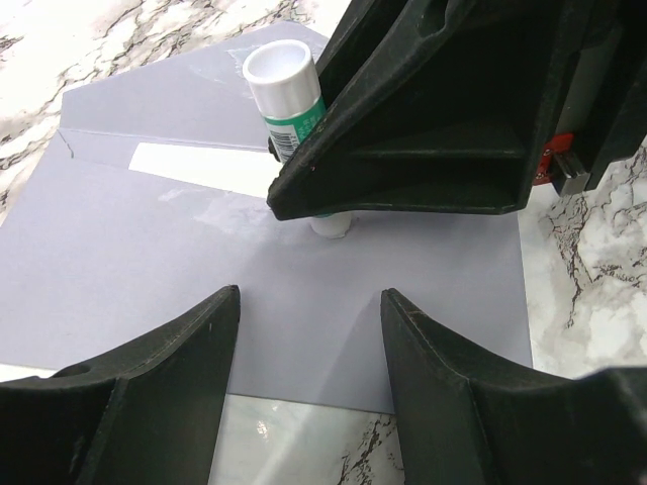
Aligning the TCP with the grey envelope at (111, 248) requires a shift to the left.
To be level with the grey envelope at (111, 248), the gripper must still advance 24 mm.
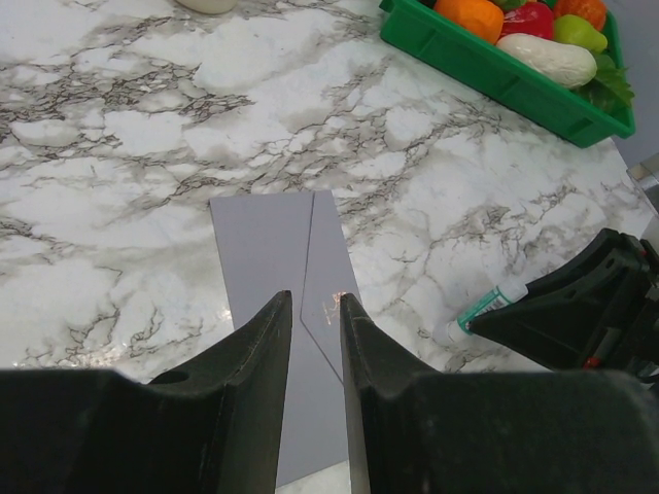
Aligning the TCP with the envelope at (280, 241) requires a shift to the left.
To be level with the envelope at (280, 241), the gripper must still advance 141 mm.
